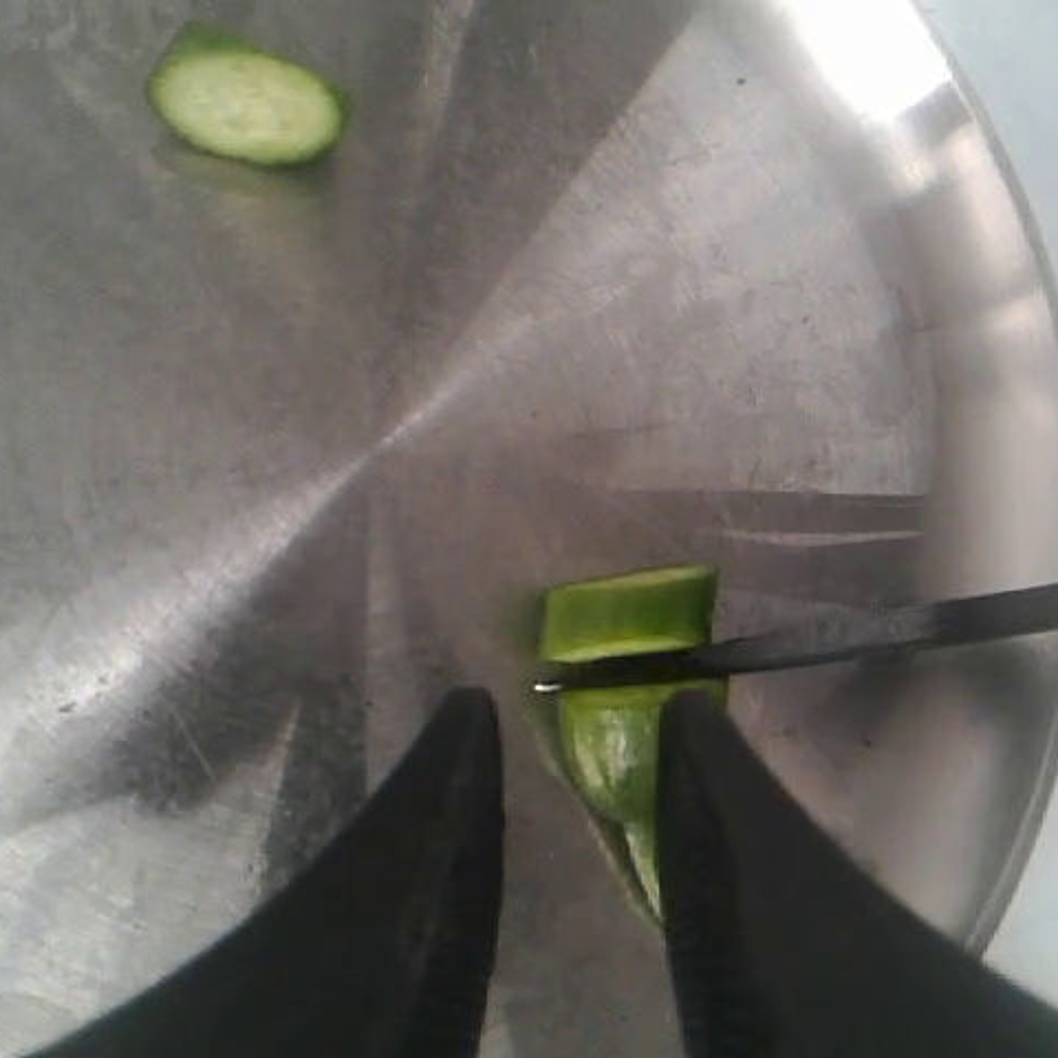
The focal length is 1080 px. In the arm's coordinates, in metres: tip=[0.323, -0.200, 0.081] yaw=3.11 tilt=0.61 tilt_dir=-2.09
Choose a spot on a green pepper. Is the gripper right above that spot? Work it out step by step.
Green pepper: at (627, 704)
Going straight down, the gripper lands at: (477, 739)
Error right in the picture ~ 0.018 m
Error up in the picture ~ 0.007 m
Picture right, in the arm's axes = (cos(yaw), sin(yaw)) = (cos(3.11), sin(3.11)) = (-1.000, 0.032)
Picture up, in the arm's axes = (-sin(yaw), cos(yaw)) = (-0.032, -1.000)
Move = error right * picture right + error up * picture up = 0.018 * (-1.000, 0.032) + 0.007 * (-0.032, -1.000) = (-0.018, -0.006) m
Goal = tip + move = (0.323, -0.200) + (-0.018, -0.006) = (0.305, -0.206) m
Distance to move = sqrt((-0.018)**2 + (-0.006)**2) = 0.019 m
Lined up (within 0.02 m)? 0.019 < 0.02, so yes
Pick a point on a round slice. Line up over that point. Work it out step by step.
Round slice: at (243, 100)
Going straight down, the gripper lands at: (477, 739)
Error right in the picture ~ -0.039 m
Error up in the picture ~ 0.093 m
Picture right, in the arm's axes = (cos(yaw), sin(yaw)) = (cos(3.11), sin(3.11)) = (-1.000, 0.032)
Picture up, in the arm's axes = (-sin(yaw), cos(yaw)) = (-0.032, -1.000)
Move = error right * picture right + error up * picture up = -0.039 * (-1.000, 0.032) + 0.093 * (-0.032, -1.000) = (0.036, -0.094) m
Goal = tip + move = (0.323, -0.200) + (0.036, -0.094) = (0.359, -0.294) m
Distance to move = sqrt(0.036**2 + (-0.094)**2) = 0.101 m
Already lined up (within 0.02 m)? 0.101 >= 0.02, so no
